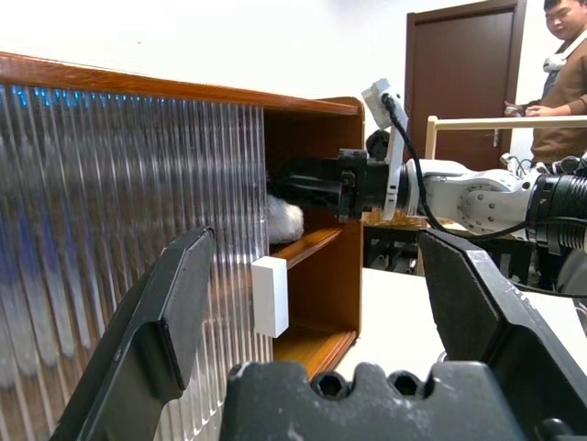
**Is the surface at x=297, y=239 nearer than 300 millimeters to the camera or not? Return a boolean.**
False

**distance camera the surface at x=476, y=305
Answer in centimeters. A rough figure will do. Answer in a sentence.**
The estimated depth of the surface at x=476, y=305 from the camera is 8 centimeters.

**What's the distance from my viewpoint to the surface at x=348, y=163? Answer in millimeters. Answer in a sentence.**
From the lens, the surface at x=348, y=163 is about 360 millimeters away.

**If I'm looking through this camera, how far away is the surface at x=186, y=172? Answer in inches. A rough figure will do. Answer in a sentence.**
The distance between the lens and the surface at x=186, y=172 is 9 inches.

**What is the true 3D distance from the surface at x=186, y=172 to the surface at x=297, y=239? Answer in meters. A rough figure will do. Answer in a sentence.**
The straight-line distance between the surface at x=186, y=172 and the surface at x=297, y=239 is 0.18 meters.

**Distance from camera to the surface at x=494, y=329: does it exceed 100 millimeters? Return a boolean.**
False

